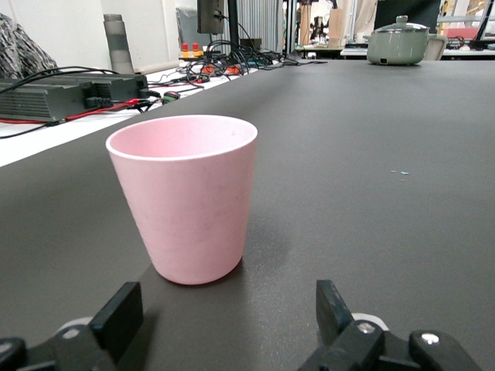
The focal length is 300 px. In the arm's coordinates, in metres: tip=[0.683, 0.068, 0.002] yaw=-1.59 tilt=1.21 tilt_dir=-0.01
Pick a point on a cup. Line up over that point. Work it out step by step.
Cup: pixel (186, 197)
Going straight down, the gripper lands at: (231, 302)
Error right in the picture ≈ -0.016 m
Error up in the picture ≈ 0.000 m
Picture right, in the arm's axes = (cos(yaw), sin(yaw)) = (cos(-1.59), sin(-1.59)) = (-0.019, -1.000)
Picture up, in the arm's axes = (-sin(yaw), cos(yaw)) = (1.000, -0.019)
Move = error right × picture right + error up × picture up = -0.016 × (-0.019, -1.000) + 0.000 × (1.000, -0.019) = (0.000, 0.016) m
New position = tip + move = (0.683, 0.068) + (0.000, 0.016) = (0.683, 0.084) m
Distance to move = √(0.000² + 0.016²) = 0.016 m
Lined up already (within 0.02 m)? 0.016 < 0.02, so yes
